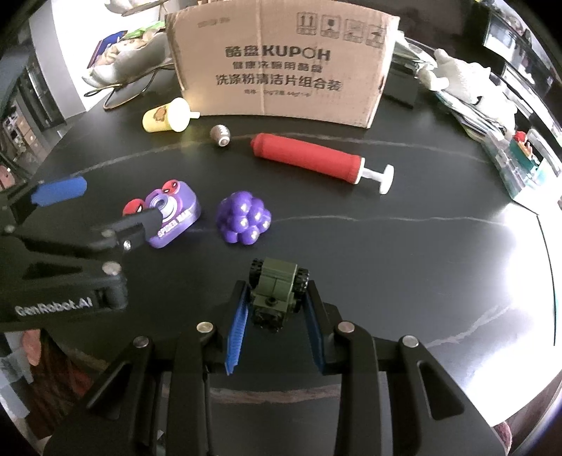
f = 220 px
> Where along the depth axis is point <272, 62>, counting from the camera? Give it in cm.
Roughly 17.0 centimetres.
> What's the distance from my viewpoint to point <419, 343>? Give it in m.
Roughly 0.058 metres from the viewpoint.
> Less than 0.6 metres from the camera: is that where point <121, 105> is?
yes
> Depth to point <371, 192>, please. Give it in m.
Roughly 0.181 metres.
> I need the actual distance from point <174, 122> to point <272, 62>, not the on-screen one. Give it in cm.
Around 13.1 centimetres.
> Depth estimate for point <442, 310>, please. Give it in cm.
Around 12.6 centimetres.
